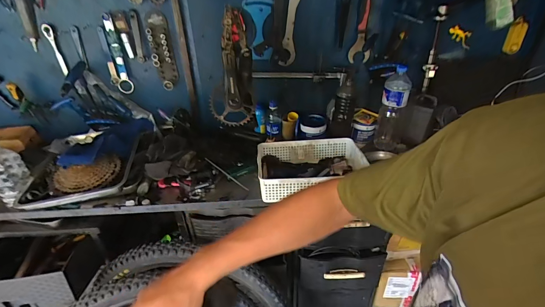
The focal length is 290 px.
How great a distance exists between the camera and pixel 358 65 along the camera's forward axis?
3.598ft

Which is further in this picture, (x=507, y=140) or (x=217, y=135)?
(x=217, y=135)

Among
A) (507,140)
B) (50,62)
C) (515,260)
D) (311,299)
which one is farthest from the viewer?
(311,299)

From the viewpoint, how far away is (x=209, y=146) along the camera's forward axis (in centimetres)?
104.2

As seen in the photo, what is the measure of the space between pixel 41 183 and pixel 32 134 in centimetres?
33.7

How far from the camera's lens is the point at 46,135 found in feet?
3.762

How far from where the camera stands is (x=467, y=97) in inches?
42.67

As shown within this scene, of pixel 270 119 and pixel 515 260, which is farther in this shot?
pixel 270 119

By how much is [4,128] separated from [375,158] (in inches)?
54.17

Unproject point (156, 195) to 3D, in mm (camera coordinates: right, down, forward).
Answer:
(-358, 129, 895)

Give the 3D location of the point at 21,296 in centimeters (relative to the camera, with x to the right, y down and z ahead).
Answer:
(-71.8, 40.8, 82.8)

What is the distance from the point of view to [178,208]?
0.851 meters

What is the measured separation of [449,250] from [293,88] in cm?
89.9

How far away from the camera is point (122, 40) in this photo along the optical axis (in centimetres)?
97.4

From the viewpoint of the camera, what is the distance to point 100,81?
105.0cm

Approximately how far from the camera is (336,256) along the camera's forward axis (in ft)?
3.237

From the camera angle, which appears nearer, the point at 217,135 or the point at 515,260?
the point at 515,260

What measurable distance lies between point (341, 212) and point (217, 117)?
53.8cm

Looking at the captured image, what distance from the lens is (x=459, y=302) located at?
0.761ft

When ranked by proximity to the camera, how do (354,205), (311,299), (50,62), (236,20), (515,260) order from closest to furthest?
(515,260), (354,205), (236,20), (50,62), (311,299)

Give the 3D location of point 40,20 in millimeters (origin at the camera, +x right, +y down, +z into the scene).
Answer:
(-752, -429, 936)

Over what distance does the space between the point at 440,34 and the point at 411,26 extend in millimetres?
146

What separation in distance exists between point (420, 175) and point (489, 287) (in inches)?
4.89
